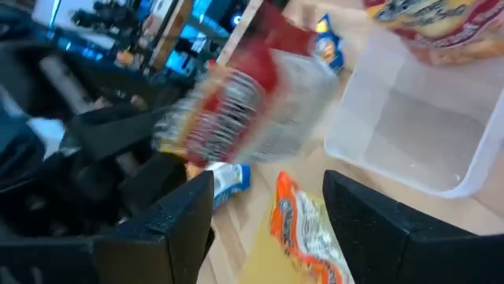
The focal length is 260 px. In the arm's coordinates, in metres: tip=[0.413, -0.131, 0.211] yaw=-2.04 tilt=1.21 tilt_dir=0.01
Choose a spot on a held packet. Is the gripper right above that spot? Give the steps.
Held packet: pixel (235, 102)
Going straight down, the gripper lands at: (452, 254)
Gap right in the image ~ 0.003 m
Gap up in the image ~ 0.031 m
Image right, in the arm's axes = (cos(yaw), sin(yaw)) = (cos(-2.04), sin(-2.04)) = (-0.452, -0.892)
Image up, in the arm's axes = (-sin(yaw), cos(yaw)) = (0.892, -0.452)
Move = gap right * image right + gap up * image up = 0.003 * (-0.452, -0.892) + 0.031 * (0.892, -0.452) = (0.026, -0.017) m
New position = tip + move = (0.413, -0.131) + (0.026, -0.017) = (0.439, -0.148) m
Length of the move = sqrt(0.026**2 + (-0.017)**2) = 0.031 m
Lined up (within 0.02 m)? 0.031 >= 0.02, so no
